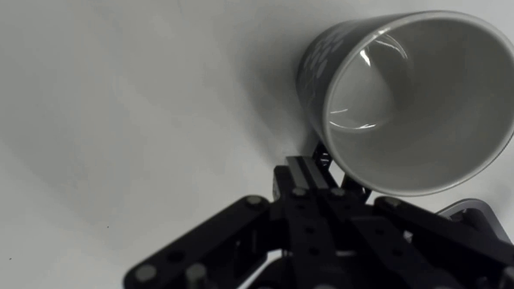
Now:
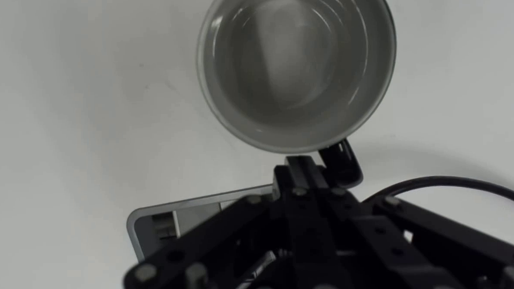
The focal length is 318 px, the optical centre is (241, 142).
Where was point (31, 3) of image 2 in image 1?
[167, 140]
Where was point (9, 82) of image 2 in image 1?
[167, 212]
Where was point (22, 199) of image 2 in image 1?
out of view
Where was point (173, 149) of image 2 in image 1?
hidden
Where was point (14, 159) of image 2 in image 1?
hidden
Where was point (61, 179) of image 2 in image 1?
hidden
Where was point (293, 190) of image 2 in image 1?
on the gripper
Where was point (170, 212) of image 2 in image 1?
hidden
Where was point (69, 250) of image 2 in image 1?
out of view
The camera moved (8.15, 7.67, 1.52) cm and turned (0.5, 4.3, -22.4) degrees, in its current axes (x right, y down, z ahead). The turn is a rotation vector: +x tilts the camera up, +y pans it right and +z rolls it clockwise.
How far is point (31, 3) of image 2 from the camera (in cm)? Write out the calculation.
Same point in image 1: (167, 140)
Lens distortion: small
Without the rotation = (167, 140) rotated by (-0.5, -4.3, 22.4) degrees = (148, 109)
Disparity in x = 148 - 31 = 117 px
Pixels from centre = 148 - 241 = -93 px
Depth = (focal length · move right - pixels from centre · move ahead) / disparity = (318 · 8.15 - (-93) · 1.52) / 117 = (2591.7 - (-141.36)) / 117 = 2733.06 / 117 = 23.4 cm
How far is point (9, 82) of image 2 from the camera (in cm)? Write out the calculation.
Same point in image 1: (167, 212)
Lens distortion: small
Without the rotation = (167, 212) rotated by (-0.5, -4.3, 22.4) degrees = (119, 177)
Disparity in x = 119 - 9 = 110 px
Pixels from centre = 119 - 241 = -122 px
Depth = (focal length · move right - pixels from centre · move ahead) / disparity = (318 · 8.15 - (-122) · 1.52) / 110 = (2591.7 - (-185.44)) / 110 = 2777.14 / 110 = 25.2 cm
